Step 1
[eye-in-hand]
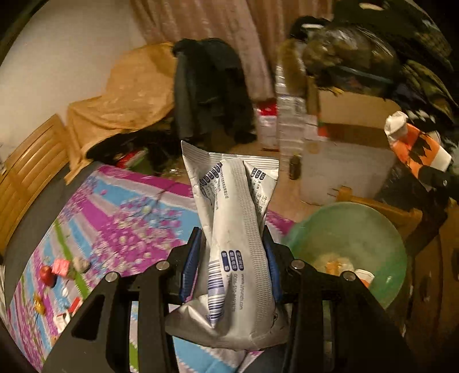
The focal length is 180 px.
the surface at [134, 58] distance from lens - 1163 millimeters
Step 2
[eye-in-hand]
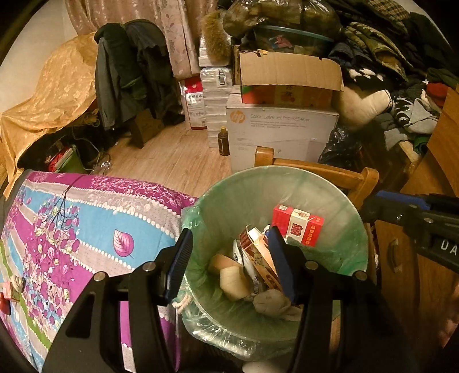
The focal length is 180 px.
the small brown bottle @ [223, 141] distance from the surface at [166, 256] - 1031 millimeters
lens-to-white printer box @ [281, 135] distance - 737 millimeters
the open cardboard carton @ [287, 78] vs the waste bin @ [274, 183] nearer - the waste bin
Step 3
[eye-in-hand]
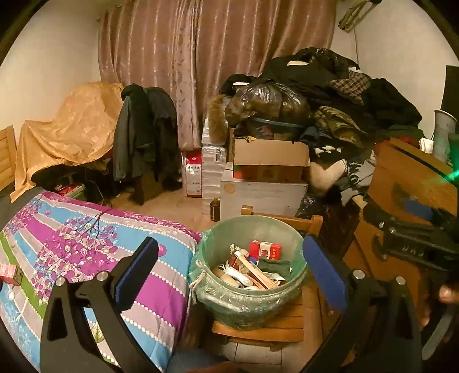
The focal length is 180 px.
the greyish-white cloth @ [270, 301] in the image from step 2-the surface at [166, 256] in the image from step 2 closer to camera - the surface at [166, 256] in the image from step 2
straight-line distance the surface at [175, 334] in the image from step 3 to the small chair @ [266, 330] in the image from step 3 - 318 millimeters
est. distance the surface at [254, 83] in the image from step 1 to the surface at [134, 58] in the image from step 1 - 1244 millimeters
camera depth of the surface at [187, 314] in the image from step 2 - 166 millimeters
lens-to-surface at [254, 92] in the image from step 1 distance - 1131 millimeters
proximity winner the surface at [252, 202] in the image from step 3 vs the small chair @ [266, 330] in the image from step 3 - the small chair @ [266, 330] in the image from step 3
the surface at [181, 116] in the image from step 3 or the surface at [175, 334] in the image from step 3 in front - the surface at [175, 334] in the image from step 3
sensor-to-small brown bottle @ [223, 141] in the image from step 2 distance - 1060 millimeters
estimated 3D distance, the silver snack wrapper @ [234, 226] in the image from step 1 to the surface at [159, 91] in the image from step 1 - 1490 millimeters
